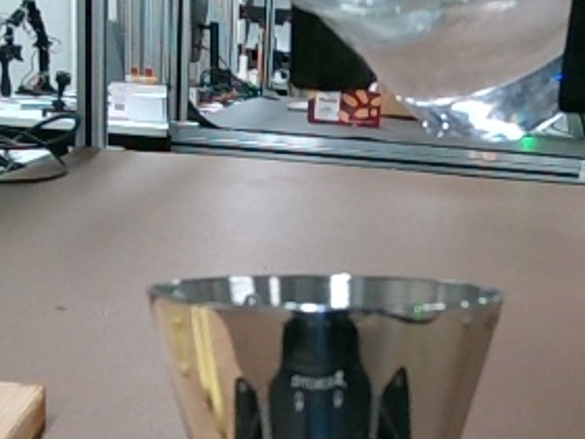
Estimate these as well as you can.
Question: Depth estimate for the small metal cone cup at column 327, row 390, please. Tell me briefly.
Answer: Close to 0.097m.

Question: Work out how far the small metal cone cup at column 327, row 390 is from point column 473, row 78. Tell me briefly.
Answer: Around 0.143m, point to point.

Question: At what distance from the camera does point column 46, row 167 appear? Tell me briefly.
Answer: Roughly 1.102m from the viewpoint.

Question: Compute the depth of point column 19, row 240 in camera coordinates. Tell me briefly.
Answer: Point column 19, row 240 sits about 0.692m away.

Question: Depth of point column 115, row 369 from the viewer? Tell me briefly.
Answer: It's 0.414m away.

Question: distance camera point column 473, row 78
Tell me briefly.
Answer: Close to 0.219m.

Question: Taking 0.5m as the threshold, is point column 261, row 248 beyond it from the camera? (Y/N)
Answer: Y

